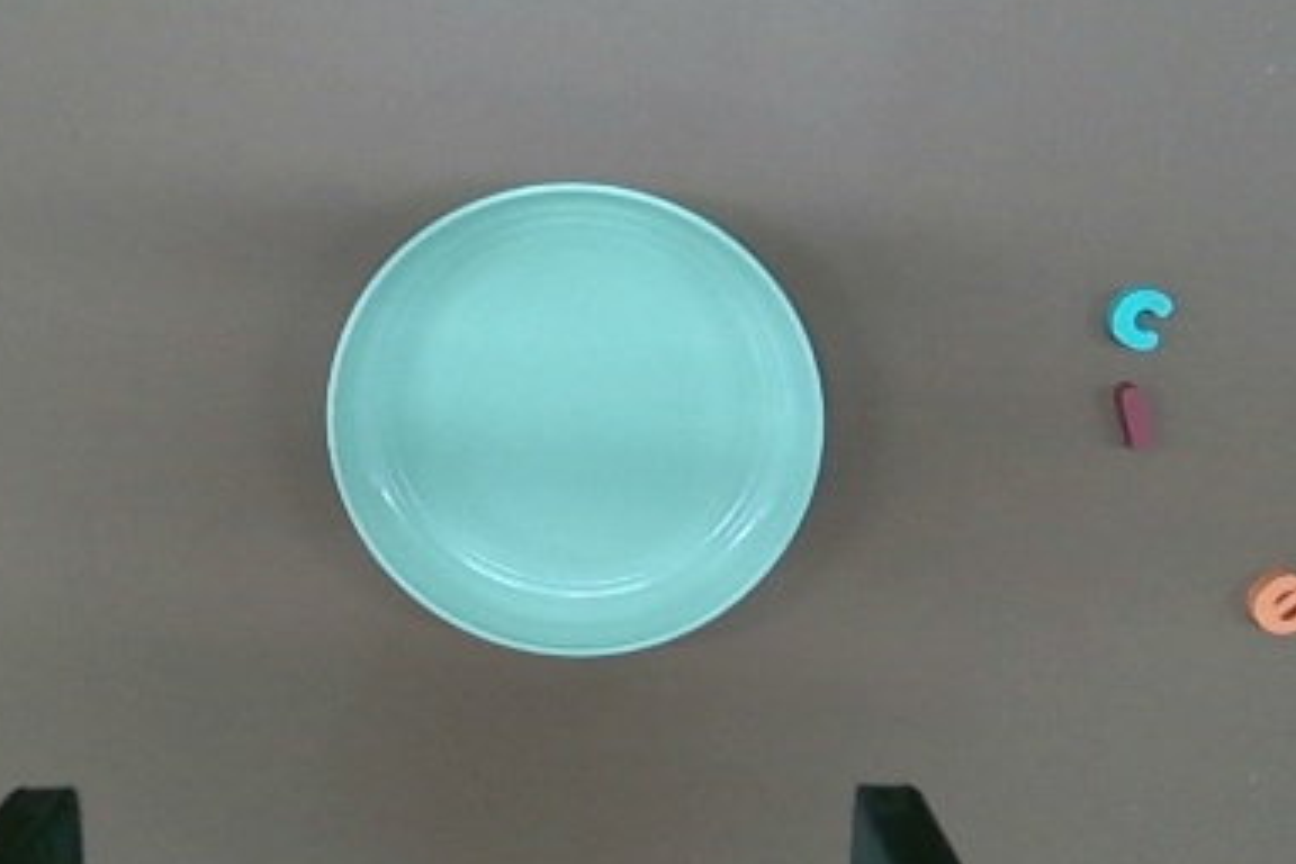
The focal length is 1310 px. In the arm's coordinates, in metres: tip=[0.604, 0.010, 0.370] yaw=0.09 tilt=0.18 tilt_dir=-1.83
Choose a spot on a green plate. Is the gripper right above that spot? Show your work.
Green plate: at (578, 389)
Where the gripper would land: (586, 237)
Error right in the image ≈ -0.004 m
Error up in the image ≈ -0.064 m
Image right, in the arm's axes = (cos(yaw), sin(yaw)) = (cos(0.09), sin(0.09)) = (0.996, 0.090)
Image up, in the arm's axes = (-sin(yaw), cos(yaw)) = (-0.090, 0.996)
Move = error right × image right + error up × image up = -0.004 × (0.996, 0.090) + (-0.064) × (-0.090, 0.996) = (0.002, -0.064) m
Target = tip + move = (0.604, 0.010) + (0.002, -0.064) = (0.606, -0.054) m
Length of the move = √(0.002² + (-0.064)²) = 0.064 m
Lined up (within 0.02 m)? 0.064 ≥ 0.02, so no
